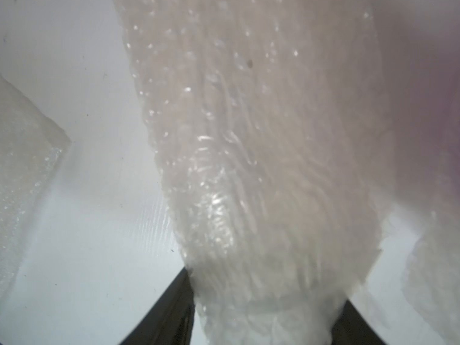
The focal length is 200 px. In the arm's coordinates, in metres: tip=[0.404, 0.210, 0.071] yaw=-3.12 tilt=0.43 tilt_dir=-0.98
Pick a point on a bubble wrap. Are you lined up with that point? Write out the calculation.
Bubble wrap: pixel (9, 143)
Going straight down, the gripper lands at: (268, 223)
Error right in the image ≈ -0.273 m
Error up in the image ≈ 0.052 m
Image right, in the arm's axes = (cos(yaw), sin(yaw)) = (cos(-3.12), sin(-3.12)) = (-1.000, -0.022)
Image up, in the arm's axes = (-sin(yaw), cos(yaw)) = (0.022, -1.000)
Move = error right · image right + error up · image up = -0.273 · (-1.000, -0.022) + 0.052 · (0.022, -1.000) = (0.274, -0.046) m
Target = tip + move = (0.404, 0.210) + (0.274, -0.046) = (0.678, 0.164) m
Length of the move = √(0.274² + (-0.046)²) = 0.278 m
Lined up (within 0.02 m)? 0.278 ≥ 0.02, so no
